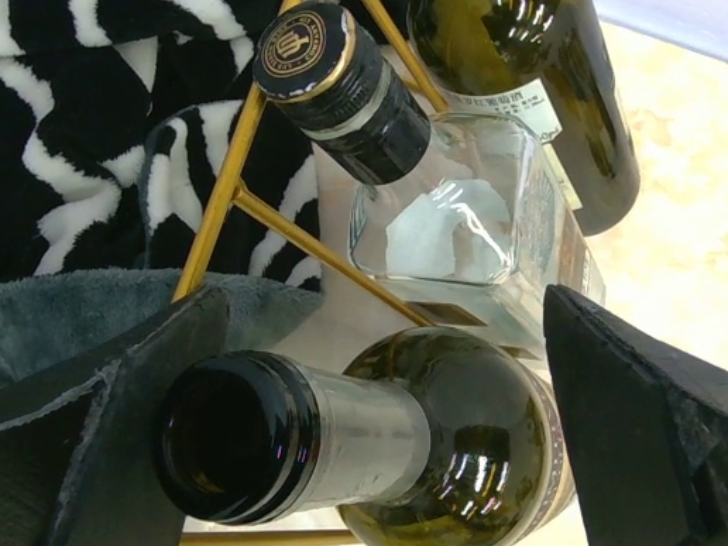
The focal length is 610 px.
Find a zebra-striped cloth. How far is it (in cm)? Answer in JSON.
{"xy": [21, 24], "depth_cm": 27.1}
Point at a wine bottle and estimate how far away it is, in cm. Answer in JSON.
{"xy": [502, 21], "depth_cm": 22.7}
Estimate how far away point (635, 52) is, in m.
0.48
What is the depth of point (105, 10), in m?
0.28
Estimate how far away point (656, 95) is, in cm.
47.5
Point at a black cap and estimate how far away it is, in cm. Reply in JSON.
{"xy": [325, 75], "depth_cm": 14.0}
